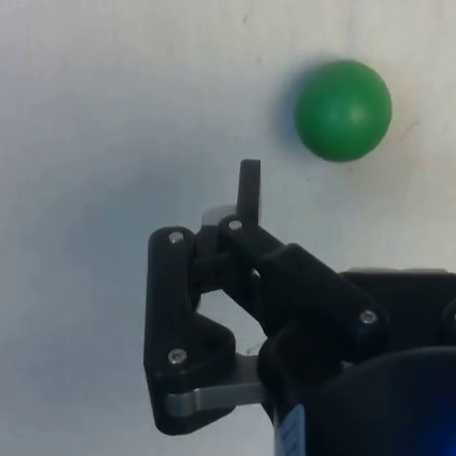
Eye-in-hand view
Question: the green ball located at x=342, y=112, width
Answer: About 1.6 in across.

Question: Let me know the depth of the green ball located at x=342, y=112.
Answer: 10.8 in or so.

